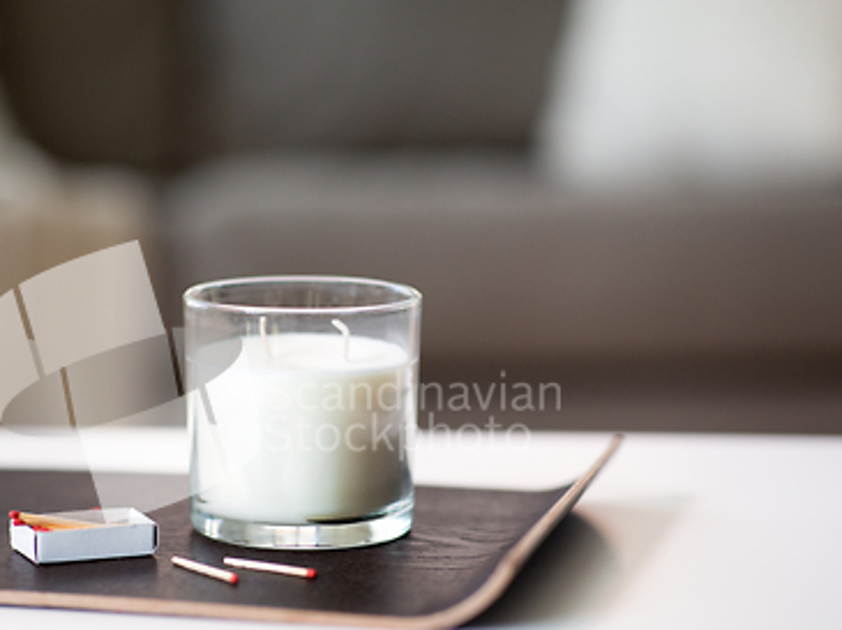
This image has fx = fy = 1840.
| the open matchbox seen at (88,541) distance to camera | 0.76 metres |
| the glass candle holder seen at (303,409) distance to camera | 0.77 metres |
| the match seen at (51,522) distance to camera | 0.78 metres |
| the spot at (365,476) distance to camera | 0.78 metres |
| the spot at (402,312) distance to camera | 0.79 metres |
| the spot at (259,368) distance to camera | 0.77 metres |
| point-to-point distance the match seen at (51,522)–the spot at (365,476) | 0.13 metres |
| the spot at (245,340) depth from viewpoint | 0.78 metres |
